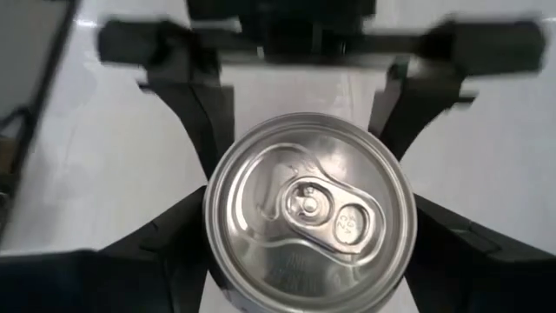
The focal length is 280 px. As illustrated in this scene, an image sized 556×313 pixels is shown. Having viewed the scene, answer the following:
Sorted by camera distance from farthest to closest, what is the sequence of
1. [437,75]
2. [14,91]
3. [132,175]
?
1. [14,91]
2. [132,175]
3. [437,75]

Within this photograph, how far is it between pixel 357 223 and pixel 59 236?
21.7cm

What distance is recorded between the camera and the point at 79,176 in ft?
0.744

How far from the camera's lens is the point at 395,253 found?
75 mm

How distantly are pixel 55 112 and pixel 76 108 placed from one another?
0.69 inches

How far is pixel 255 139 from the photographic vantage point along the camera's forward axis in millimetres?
86

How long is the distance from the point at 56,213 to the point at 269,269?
212 mm

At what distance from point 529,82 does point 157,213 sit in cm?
35.5

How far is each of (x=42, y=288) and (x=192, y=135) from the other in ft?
0.307

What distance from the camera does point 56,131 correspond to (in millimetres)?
240

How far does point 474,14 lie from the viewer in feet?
0.966

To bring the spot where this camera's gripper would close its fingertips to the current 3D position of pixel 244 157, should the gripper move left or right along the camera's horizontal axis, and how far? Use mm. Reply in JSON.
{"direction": "left", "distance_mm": 20}

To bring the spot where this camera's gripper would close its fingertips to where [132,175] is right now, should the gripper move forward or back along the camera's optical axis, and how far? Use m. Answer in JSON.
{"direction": "forward", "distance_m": 0.119}

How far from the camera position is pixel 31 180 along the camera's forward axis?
224 millimetres

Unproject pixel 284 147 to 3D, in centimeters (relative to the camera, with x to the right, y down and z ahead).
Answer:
(0.2, -0.3, 8.5)

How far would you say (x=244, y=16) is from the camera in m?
0.109

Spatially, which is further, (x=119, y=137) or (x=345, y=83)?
(x=345, y=83)

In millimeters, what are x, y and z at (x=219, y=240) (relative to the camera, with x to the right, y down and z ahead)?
(-15, 22, 75)

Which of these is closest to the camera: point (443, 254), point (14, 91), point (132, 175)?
point (443, 254)

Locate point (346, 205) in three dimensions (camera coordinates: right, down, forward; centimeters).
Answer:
(1.9, 1.4, 7.9)

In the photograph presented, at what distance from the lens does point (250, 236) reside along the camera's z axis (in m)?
0.077

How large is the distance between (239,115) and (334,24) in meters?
0.151

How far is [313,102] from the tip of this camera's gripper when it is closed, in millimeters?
162

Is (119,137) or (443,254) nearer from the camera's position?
(443,254)

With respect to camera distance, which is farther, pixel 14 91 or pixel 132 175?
pixel 14 91

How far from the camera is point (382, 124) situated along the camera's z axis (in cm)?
12.5

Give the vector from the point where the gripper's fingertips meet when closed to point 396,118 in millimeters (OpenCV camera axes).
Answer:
(39, -34, 9)
